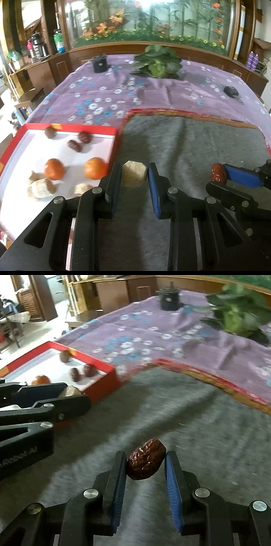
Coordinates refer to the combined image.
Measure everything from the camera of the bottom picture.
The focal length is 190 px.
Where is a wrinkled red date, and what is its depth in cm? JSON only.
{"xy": [146, 463], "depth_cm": 11.3}
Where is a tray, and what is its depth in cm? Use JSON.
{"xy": [104, 379], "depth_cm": 24.8}
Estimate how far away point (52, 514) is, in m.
0.065
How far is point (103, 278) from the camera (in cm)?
136.9
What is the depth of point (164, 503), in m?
0.156
